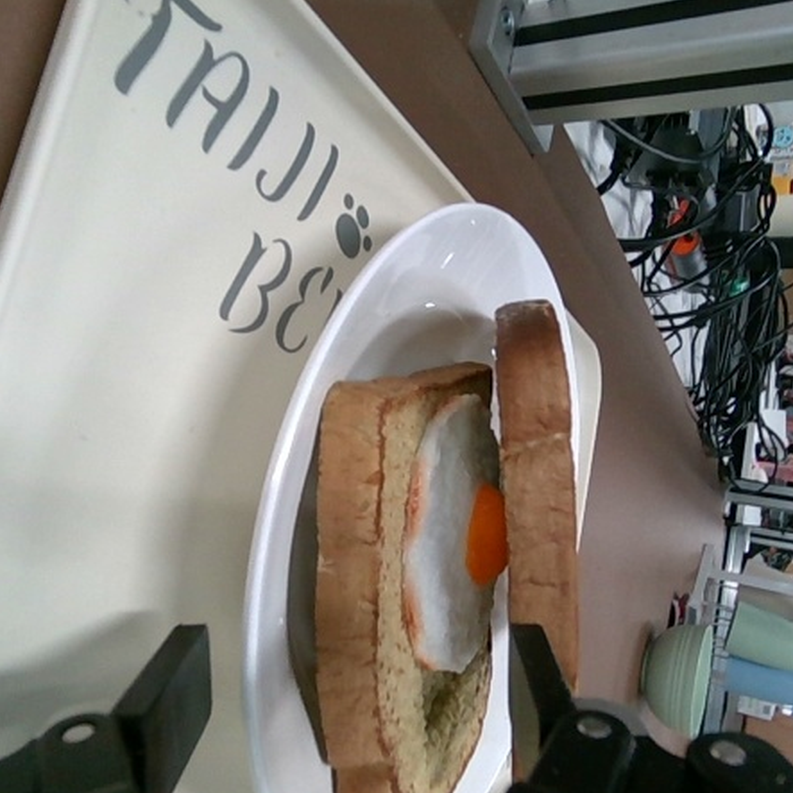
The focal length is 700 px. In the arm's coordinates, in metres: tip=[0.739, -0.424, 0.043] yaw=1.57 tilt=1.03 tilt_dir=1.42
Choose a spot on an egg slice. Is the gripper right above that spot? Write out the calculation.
Egg slice: pixel (455, 530)
Where the gripper would land: (341, 646)
Gap right in the picture: about 0.050 m
Gap up in the picture: about 0.012 m
Picture right, in the arm's axes = (cos(yaw), sin(yaw)) = (cos(1.57), sin(1.57)) = (0.001, 1.000)
Picture up, in the arm's axes = (-sin(yaw), cos(yaw)) = (-1.000, 0.001)
Move = gap right * picture right + gap up * picture up = 0.050 * (0.001, 1.000) + 0.012 * (-1.000, 0.001) = (-0.012, 0.050) m
Target = tip + move = (0.739, -0.424) + (-0.012, 0.050) = (0.727, -0.374) m
Length of the move = sqrt((-0.012)^2 + 0.050^2) = 0.051 m
Lined up (within 0.02 m)? 0.051 >= 0.02, so no
